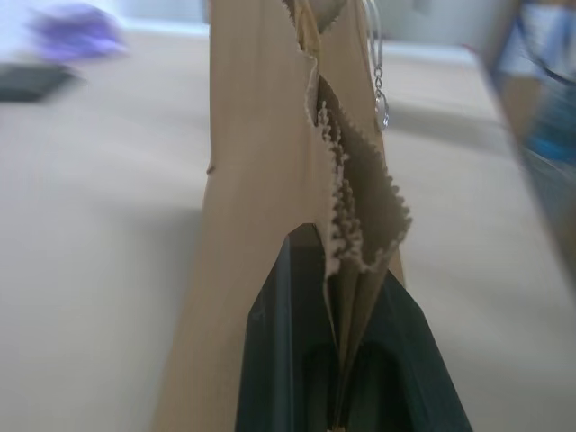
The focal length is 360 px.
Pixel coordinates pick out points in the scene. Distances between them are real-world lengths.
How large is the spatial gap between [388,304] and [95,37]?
681 millimetres

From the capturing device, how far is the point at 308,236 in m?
0.077

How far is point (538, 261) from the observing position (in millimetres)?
242

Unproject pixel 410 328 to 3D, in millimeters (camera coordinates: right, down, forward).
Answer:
(22, 20, 63)

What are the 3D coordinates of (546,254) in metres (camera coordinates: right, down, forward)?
(0.183, 0.027, 0.248)

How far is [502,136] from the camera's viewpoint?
39.0 cm

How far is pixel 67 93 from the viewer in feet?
1.510

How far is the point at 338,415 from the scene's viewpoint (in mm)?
65

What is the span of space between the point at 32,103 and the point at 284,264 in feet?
1.653

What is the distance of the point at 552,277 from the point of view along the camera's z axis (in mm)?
231

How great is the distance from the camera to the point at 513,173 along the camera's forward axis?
333 millimetres

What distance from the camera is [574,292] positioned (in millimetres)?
223

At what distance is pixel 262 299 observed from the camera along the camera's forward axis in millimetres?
68

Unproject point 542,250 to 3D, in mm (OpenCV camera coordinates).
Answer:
(181, 25, 250)
